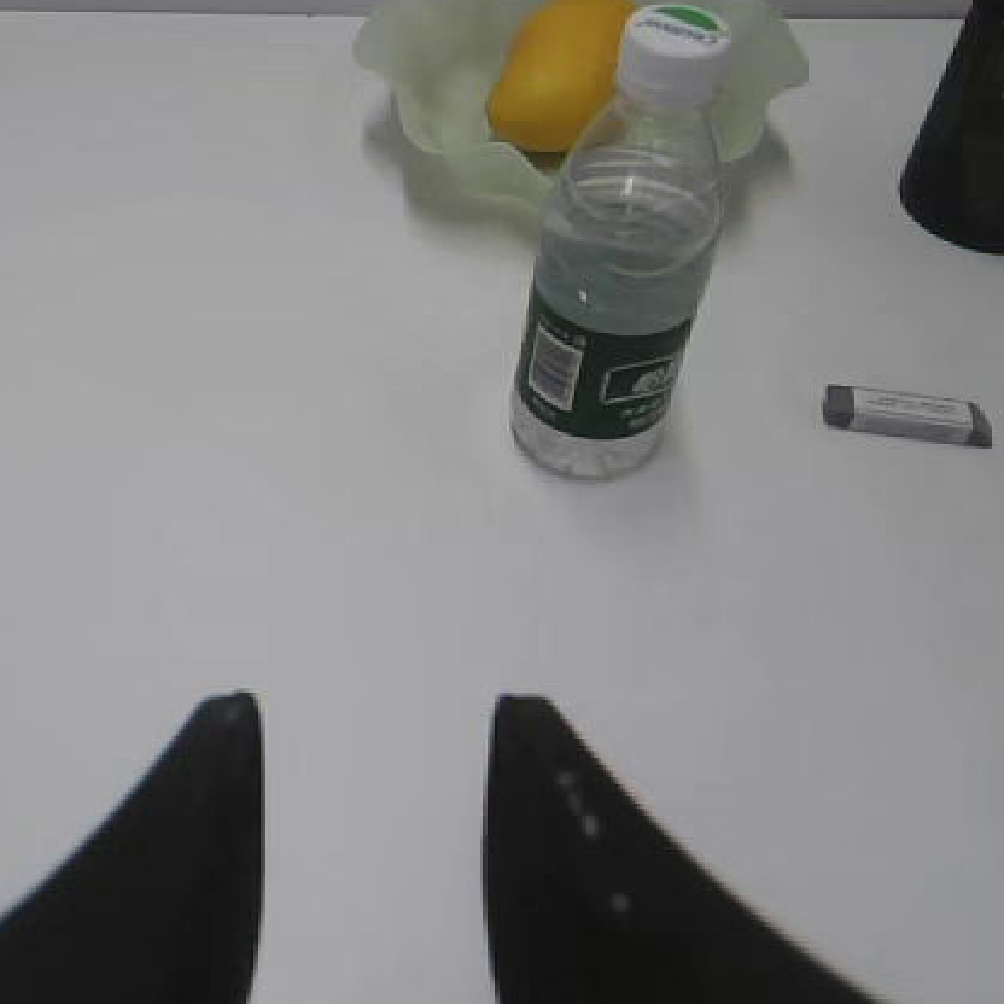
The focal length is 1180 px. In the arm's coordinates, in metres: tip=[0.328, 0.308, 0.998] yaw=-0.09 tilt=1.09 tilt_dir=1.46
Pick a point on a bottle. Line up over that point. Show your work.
Bottle: at (631, 218)
Spot straight below the gripper: below the image
Offset right in the image ≈ 0.089 m
Offset up in the image ≈ 0.252 m
Image right, in the arm's axes = (cos(yaw), sin(yaw)) = (cos(-0.09), sin(-0.09)) = (0.996, -0.090)
Image up, in the arm's axes = (-sin(yaw), cos(yaw)) = (0.090, 0.996)
Move = offset right × image right + offset up × image up = 0.089 × (0.996, -0.090) + 0.252 × (0.090, 0.996) = (0.111, 0.243) m
Goal = tip + move = (0.328, 0.308) + (0.111, 0.243) = (0.439, 0.551) m
Distance to move = √(0.111² + 0.243²) = 0.267 m
Lined up to begin with (within 0.02 m)? 0.267 ≥ 0.02, so no
